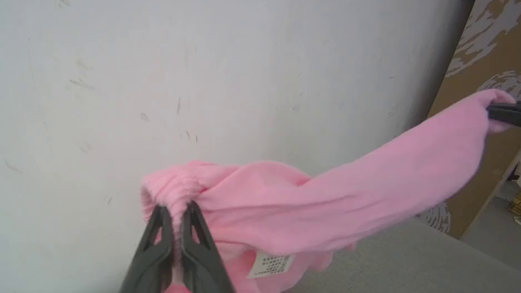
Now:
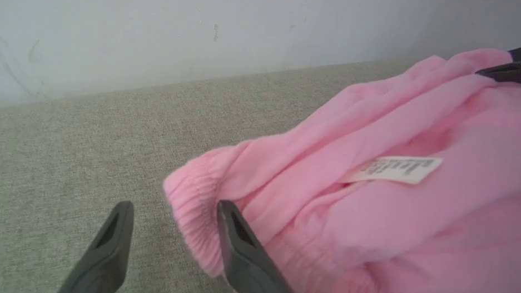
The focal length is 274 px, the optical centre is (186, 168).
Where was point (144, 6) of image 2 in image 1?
[96, 237]
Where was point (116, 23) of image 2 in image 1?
[77, 249]
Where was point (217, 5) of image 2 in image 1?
[142, 224]
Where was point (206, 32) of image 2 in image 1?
[137, 238]
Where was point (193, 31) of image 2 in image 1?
[129, 239]
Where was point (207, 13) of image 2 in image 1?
[136, 229]
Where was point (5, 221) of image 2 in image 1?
out of view
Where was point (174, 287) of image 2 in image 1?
out of view
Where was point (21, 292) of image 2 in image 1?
out of view
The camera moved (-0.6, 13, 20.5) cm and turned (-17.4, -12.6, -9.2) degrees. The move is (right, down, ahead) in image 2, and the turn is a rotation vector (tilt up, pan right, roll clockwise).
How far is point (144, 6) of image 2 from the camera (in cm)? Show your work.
Same point in image 1: (96, 237)
Lens distortion: small
With the camera's turn undone = (96, 237) rotated by (17.4, 12.6, 9.2) degrees = (158, 142)
Shift in y = 142 - 6 = 136 px
Pixels from centre = 142 - 168 = -26 px
Depth = (focal length × move down - pixels from centre × move ahead) / shift = (274 × 13 - (-26) × 20.5) / 136 = (3562 - (-533)) / 136 = 4095 / 136 = 30.1 cm
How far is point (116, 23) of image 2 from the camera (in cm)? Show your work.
Same point in image 1: (77, 249)
Lens distortion: small
With the camera's turn undone = (77, 249) rotated by (17.4, 12.6, 9.2) degrees = (141, 149)
Shift in y = 149 - 23 = 126 px
Pixels from centre = 149 - 168 = -19 px
Depth = (focal length × move down - pixels from centre × move ahead) / shift = (274 × 13 - (-19) × 20.5) / 126 = (3562 - (-389.5)) / 126 = 3951.5 / 126 = 31.4 cm
